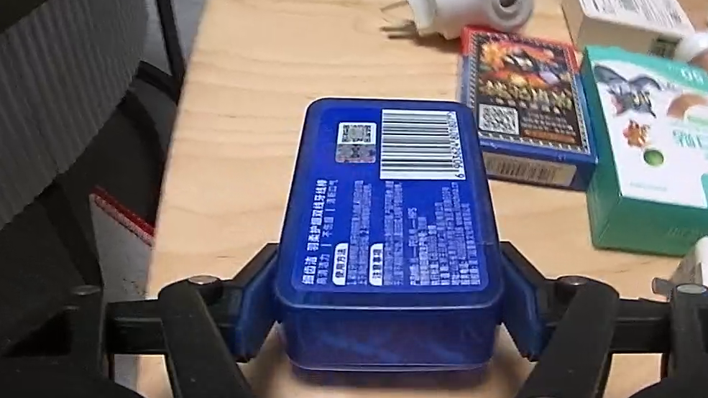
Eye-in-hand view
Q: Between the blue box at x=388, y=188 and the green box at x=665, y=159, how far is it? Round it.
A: A string stretched from the green box at x=665, y=159 to the blue box at x=388, y=188 would measure 12 centimeters.
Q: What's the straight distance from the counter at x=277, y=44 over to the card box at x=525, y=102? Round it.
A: The distance separating the counter at x=277, y=44 and the card box at x=525, y=102 is roughly 14 centimeters.
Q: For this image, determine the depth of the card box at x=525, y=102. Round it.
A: Measured from the camera, the card box at x=525, y=102 is 23 centimeters away.
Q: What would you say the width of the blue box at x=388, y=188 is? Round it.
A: The blue box at x=388, y=188 is approximately 5 centimeters in width.
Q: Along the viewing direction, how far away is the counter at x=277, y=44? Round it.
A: The counter at x=277, y=44 sits 29 centimeters from the camera.
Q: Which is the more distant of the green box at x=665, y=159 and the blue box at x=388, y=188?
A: Measured from the camera, the farther of the green box at x=665, y=159 and the blue box at x=388, y=188 is the green box.
